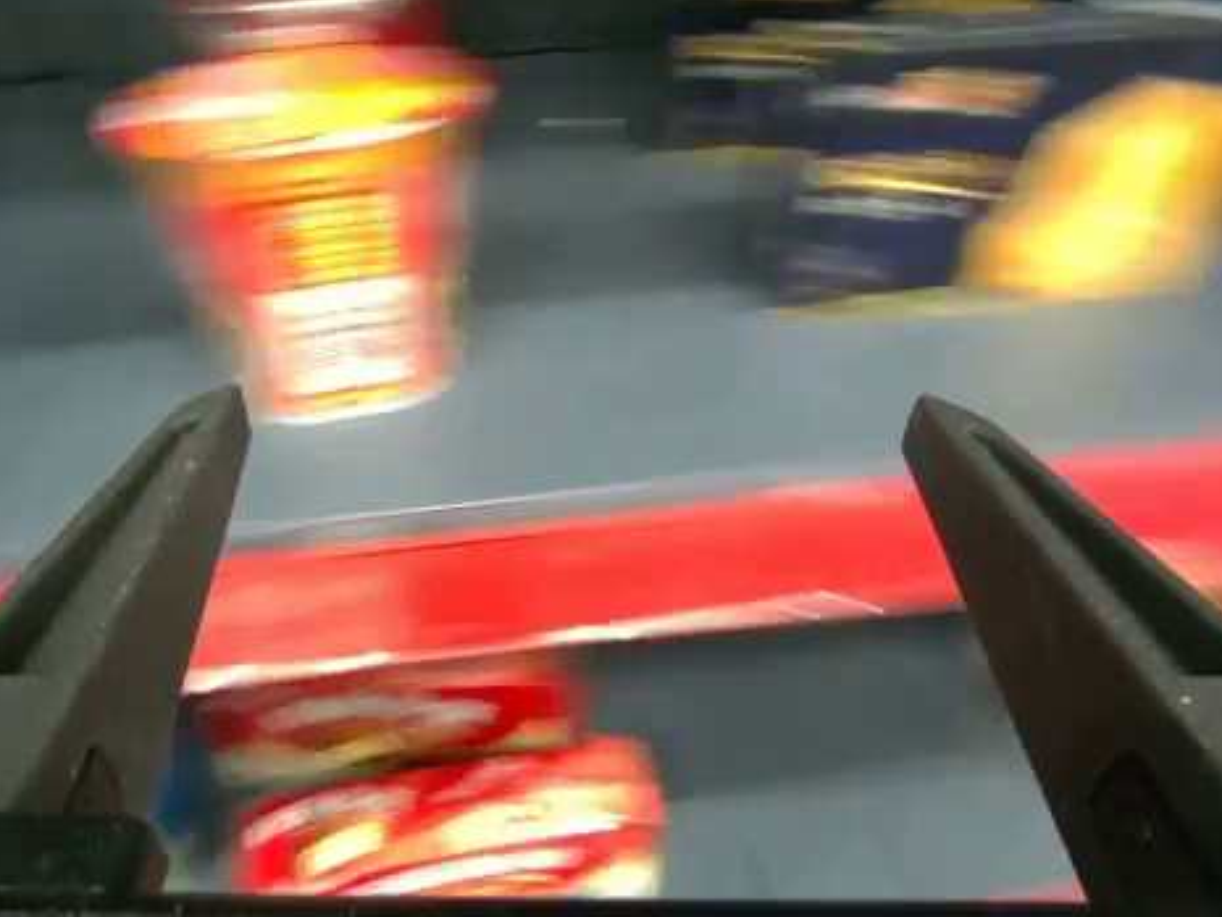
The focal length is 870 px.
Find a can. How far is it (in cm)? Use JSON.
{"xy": [295, 151], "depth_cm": 25.1}
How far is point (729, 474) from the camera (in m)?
0.290
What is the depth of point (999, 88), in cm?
31.1
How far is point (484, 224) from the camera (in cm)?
43.8
